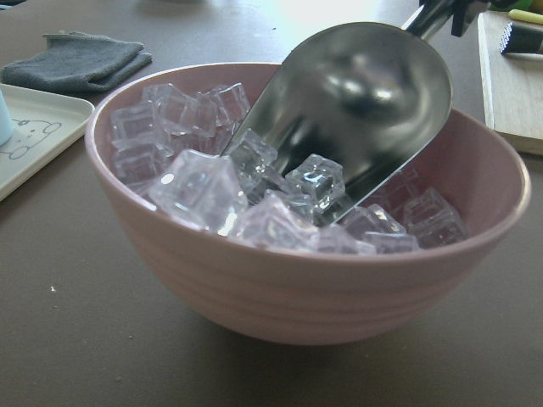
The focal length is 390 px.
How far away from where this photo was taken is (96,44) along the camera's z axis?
50.1 centimetres

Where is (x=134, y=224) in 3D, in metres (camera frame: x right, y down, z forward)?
(-0.050, 0.007, 0.144)

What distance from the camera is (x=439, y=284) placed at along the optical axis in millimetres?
140

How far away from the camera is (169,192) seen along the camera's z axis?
0.159 meters

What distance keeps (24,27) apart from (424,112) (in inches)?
24.15

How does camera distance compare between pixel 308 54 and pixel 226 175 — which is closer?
pixel 226 175

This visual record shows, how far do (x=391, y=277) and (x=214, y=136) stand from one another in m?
0.154

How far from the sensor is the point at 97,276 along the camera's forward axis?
0.252 meters

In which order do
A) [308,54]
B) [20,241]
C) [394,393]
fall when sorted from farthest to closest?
[20,241] → [308,54] → [394,393]

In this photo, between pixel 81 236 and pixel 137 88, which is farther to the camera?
pixel 81 236

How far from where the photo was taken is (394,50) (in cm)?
22.3

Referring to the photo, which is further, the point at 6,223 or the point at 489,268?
the point at 6,223

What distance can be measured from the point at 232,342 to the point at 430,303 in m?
0.113

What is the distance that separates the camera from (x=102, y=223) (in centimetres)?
28.6

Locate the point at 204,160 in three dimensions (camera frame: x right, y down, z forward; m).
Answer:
(-0.027, -0.018, 0.160)

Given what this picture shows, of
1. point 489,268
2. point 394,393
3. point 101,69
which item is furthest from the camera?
point 101,69

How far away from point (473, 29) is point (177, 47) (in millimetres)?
410

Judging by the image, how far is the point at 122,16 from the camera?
23.86 inches

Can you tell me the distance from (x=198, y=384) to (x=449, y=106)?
19.6 centimetres

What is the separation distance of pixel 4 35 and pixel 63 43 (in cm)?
12.7

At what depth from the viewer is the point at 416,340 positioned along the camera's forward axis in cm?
21.9

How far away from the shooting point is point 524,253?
10.37 inches

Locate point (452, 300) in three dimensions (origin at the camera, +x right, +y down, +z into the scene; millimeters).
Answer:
(109, 57, 238)
